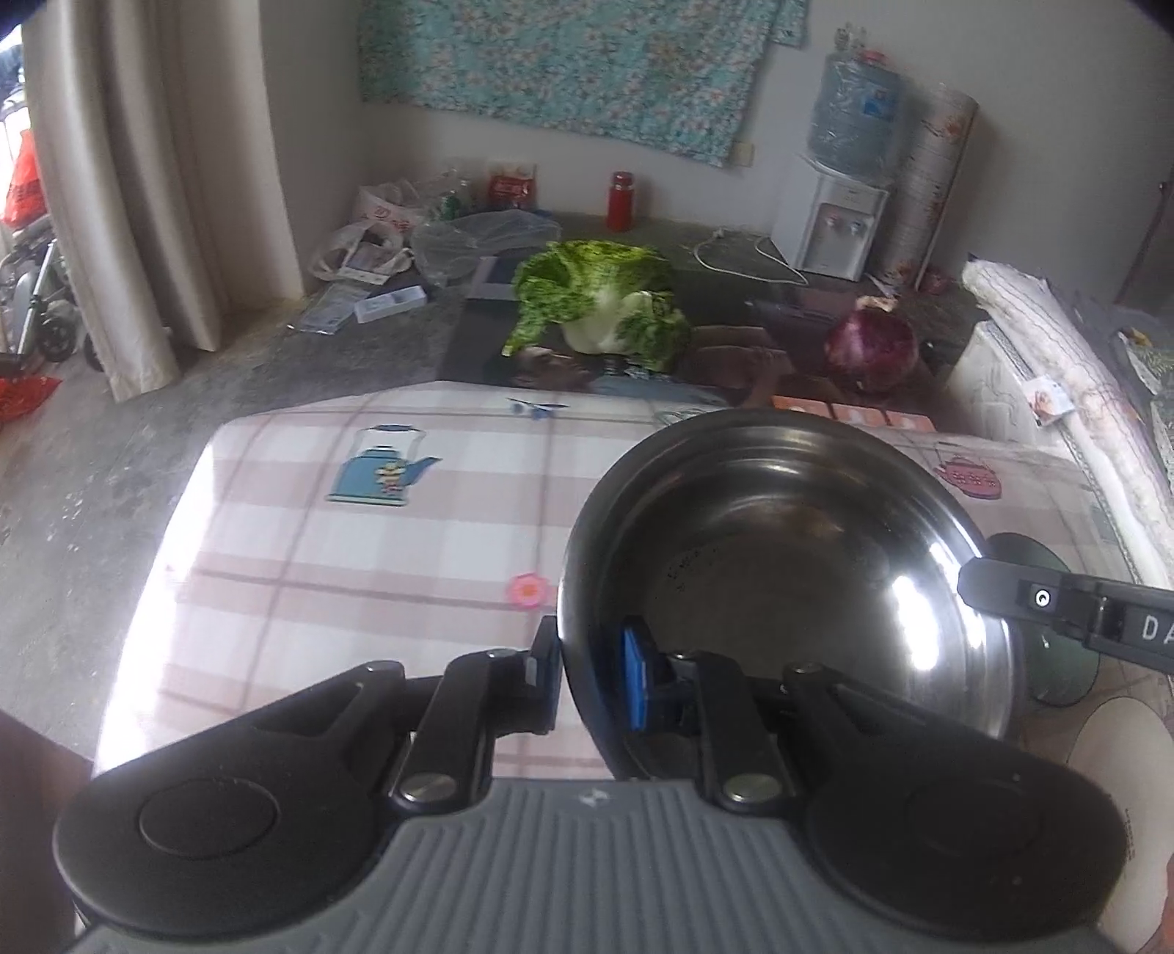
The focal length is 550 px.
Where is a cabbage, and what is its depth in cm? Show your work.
Position in the image: (609, 296)
Edge pixels: (516, 293), (679, 311)
Size in pixels = sqrt((679 - 516)^2 + (311 - 293)^2) = 164 px
True size ≈ 13.9 cm
Depth = focal length * true size / size in pixels = 550 * 13.9 / 164 = 46.6 cm
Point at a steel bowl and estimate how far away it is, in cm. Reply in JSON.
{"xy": [764, 538], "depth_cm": 19.0}
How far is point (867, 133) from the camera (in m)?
1.223
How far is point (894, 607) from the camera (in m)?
0.178
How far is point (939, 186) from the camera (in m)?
1.347
